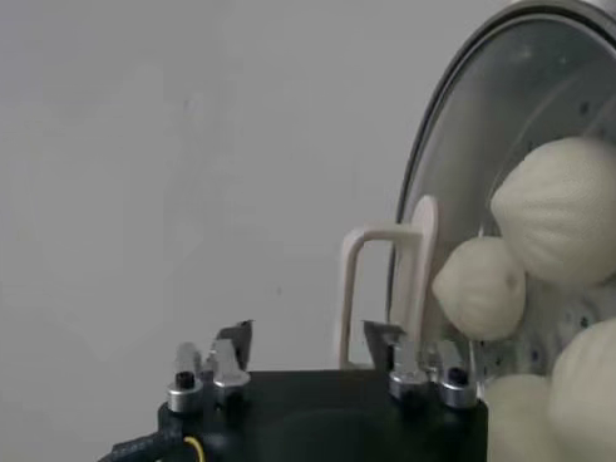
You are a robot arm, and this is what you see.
Estimate how far from the lens point x=326, y=173 is. Answer in cm. Round it. Close to 52 cm.
Tell me the distance between point x=326, y=173 and point x=67, y=24. Answer in cm. Round it. Straight line: 38 cm.
How far into the scene is point x=95, y=138, counting from the camera? Answer in cm. Round it. It's roughly 51 cm from the lens.
Quick sanity check: point x=67, y=24 more than 30 cm out from the camera? Return a boolean. true
In terms of depth, which comes first from the camera: point x=451, y=93 or point x=21, y=305? Point x=451, y=93 is closest.
How far back from the lens is point x=186, y=28? Answer in cm. Round it. Somewhere near 51 cm.
How far away does point x=414, y=181 sit from the point where this was shot? Answer in cm. Round it. The camera is 33 cm from point x=414, y=181.
